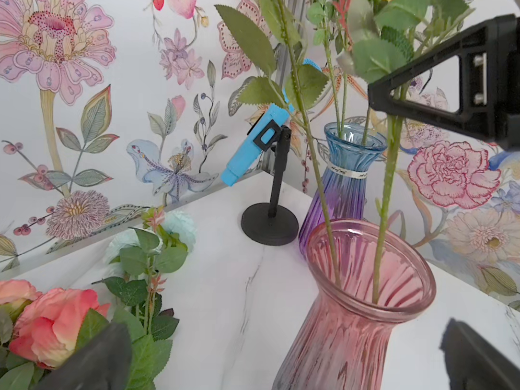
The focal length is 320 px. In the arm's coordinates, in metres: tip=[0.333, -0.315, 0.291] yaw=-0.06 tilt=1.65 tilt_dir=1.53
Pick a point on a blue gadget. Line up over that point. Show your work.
Blue gadget: at (255, 147)
Spot straight below the gripper: below the image
Gap right in the image ~ -0.036 m
Gap up in the image ~ 0.414 m
Image right, in the arm's axes = (cos(yaw), sin(yaw)) = (cos(-0.06), sin(-0.06)) = (0.998, -0.060)
Image up, in the arm's axes = (-sin(yaw), cos(yaw)) = (0.060, 0.998)
Move = gap right * image right + gap up * image up = -0.036 * (0.998, -0.060) + 0.414 * (0.060, 0.998) = (-0.011, 0.415) m
Goal = tip + move = (0.333, -0.315) + (-0.011, 0.415) = (0.322, 0.100) m
Distance to move = sqrt((-0.011)**2 + 0.415**2) = 0.415 m
Already lined up (within 0.02 m)? 0.415 >= 0.02, so no
